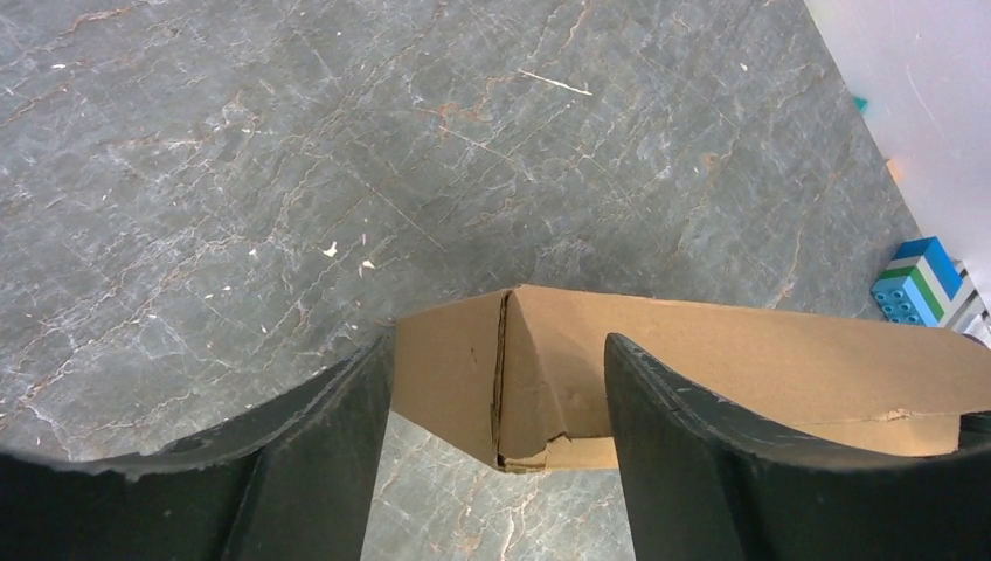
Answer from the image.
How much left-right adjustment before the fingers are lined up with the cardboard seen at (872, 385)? The lateral move that lines the hand up with the cardboard is 6.0 inches right.
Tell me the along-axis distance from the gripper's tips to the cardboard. Ignoring sideways offset, the cardboard is ahead of the fingertips along the gripper's axis by 0.6 inches.
